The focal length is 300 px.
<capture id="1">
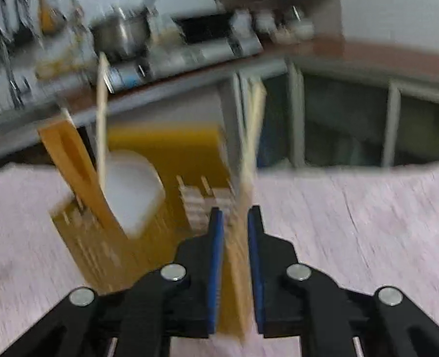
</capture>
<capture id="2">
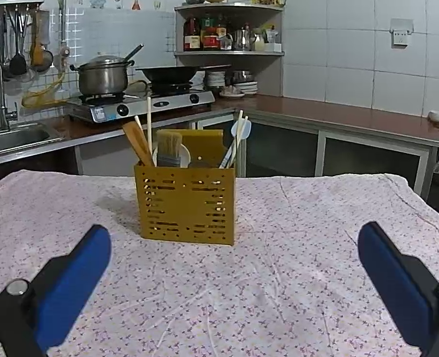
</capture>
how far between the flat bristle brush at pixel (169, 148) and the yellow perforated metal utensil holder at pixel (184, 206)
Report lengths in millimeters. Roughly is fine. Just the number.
92
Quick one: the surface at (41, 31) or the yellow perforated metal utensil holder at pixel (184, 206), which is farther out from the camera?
surface at (41, 31)
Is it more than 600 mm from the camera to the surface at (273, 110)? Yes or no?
Yes
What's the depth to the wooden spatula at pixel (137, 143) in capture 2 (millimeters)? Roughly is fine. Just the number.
458
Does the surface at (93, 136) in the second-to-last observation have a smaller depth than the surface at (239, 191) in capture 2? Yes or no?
No
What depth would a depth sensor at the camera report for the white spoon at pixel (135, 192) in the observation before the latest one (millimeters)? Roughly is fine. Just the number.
260
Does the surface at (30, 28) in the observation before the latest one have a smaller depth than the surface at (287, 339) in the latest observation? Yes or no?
No
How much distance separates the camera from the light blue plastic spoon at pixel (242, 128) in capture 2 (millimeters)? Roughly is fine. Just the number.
497
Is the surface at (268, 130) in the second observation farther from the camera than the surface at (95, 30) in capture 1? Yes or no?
Yes
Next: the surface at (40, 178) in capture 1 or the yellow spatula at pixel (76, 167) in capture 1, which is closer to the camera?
yellow spatula at pixel (76, 167) in capture 1
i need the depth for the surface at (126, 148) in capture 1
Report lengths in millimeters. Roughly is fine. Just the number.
251
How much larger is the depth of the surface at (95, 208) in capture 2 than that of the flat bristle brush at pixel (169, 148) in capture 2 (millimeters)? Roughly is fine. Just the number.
123
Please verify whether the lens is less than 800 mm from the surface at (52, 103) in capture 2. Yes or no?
No
